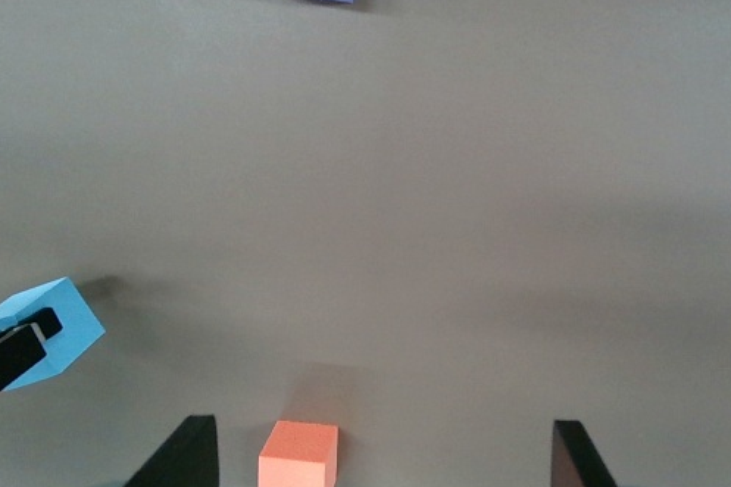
jaw tip to the orange block at (300,471) distance = 38.8 centimeters
